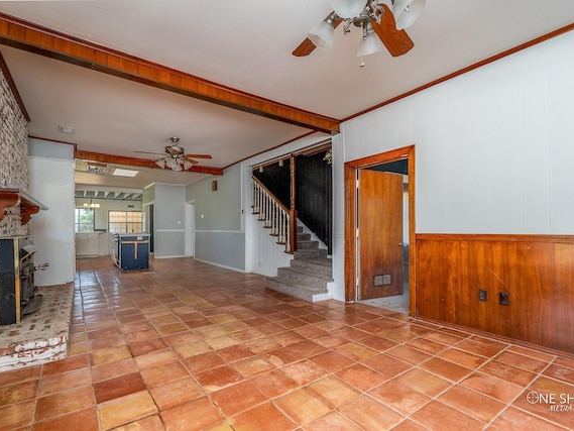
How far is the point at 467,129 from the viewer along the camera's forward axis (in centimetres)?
318

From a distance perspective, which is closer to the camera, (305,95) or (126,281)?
(305,95)

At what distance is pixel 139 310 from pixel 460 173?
426 centimetres

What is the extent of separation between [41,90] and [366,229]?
15.1 feet

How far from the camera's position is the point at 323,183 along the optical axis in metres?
6.66

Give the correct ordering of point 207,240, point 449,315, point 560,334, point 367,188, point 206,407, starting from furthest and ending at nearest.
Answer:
point 207,240, point 367,188, point 449,315, point 560,334, point 206,407

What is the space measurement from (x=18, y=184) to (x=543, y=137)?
6.10 metres

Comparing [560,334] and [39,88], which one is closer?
[560,334]

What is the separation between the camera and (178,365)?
240 centimetres

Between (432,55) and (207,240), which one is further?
(207,240)

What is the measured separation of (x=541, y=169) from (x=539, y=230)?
55 cm

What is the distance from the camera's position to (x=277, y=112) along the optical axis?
4.03m

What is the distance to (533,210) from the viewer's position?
8.95 ft

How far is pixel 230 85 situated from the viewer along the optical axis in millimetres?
3483

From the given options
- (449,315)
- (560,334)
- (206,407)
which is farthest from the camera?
(449,315)

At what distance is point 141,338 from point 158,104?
2946 mm

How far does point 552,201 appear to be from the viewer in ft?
8.60

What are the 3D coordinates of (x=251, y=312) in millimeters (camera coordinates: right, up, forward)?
(-461, -1260, 3890)

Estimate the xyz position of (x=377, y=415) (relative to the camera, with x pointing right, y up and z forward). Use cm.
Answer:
(54, -118, 178)

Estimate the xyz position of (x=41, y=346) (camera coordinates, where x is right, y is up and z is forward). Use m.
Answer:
(-2.02, -1.08, 2.46)

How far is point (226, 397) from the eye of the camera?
195cm

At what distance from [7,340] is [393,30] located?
3.79 meters

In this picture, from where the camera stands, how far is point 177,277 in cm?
660
